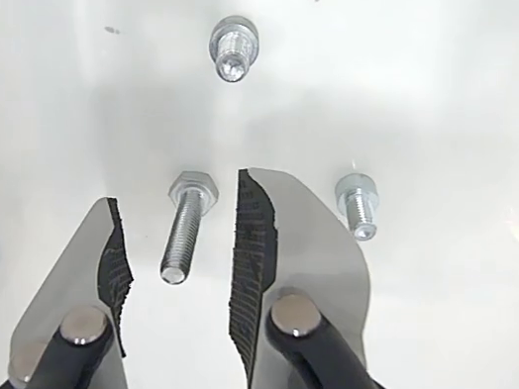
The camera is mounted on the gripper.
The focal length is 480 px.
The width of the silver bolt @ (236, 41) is 12 mm.
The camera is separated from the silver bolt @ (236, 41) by 118 mm.
